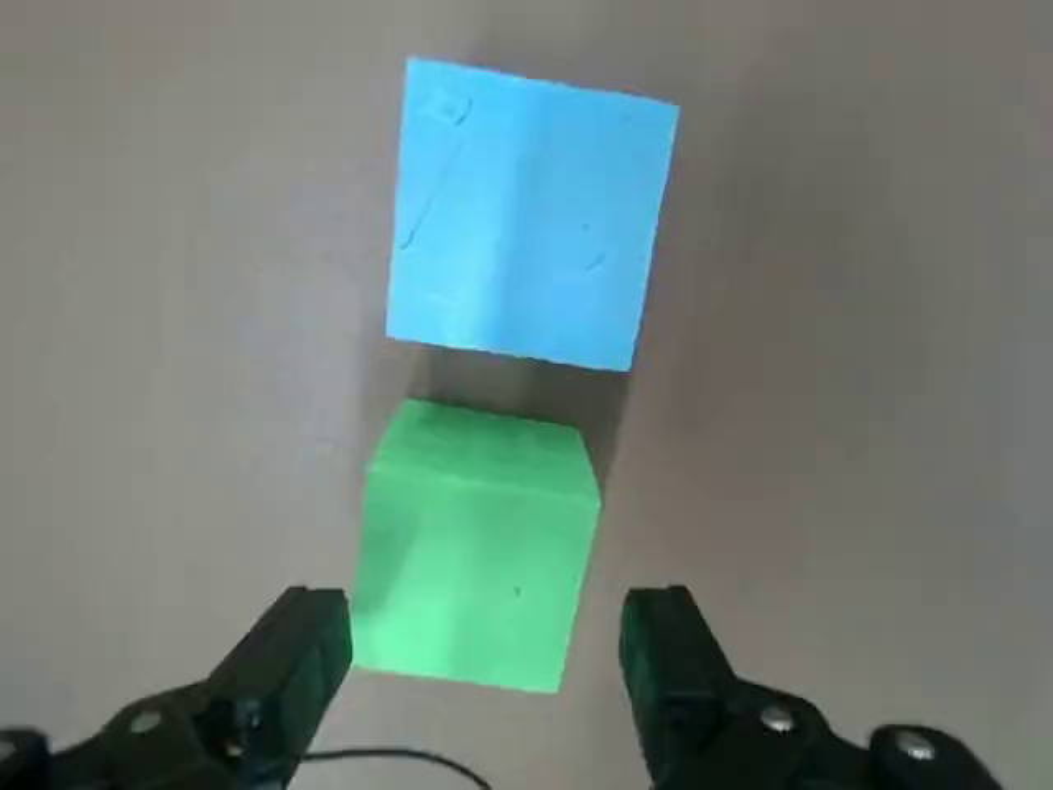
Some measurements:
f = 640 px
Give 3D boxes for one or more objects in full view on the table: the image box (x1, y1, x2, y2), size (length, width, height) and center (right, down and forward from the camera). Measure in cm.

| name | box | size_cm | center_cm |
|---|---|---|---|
| green cube | [352, 400, 601, 693] | [6.3, 5.9, 5.7] | [-1.5, 4.1, 19.4] |

